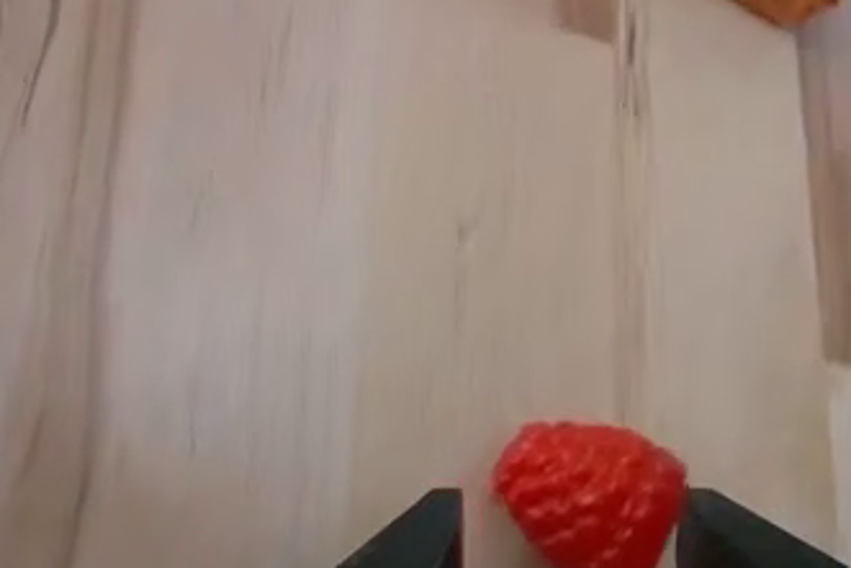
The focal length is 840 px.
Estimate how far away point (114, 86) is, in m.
0.12
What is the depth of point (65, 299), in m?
0.11
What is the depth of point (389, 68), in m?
0.14
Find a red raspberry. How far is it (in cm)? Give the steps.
Position in the image: (587, 481)
Edge pixels: (555, 567), (614, 427)
Size in the image = sqrt((614 - 555)**2 + (567 - 427)**2) = 152 px
Actual size ~ 2.1 cm
Depth = focal length * actual size / size in the image = 840 * 2.1 / 152 = 11.6 cm
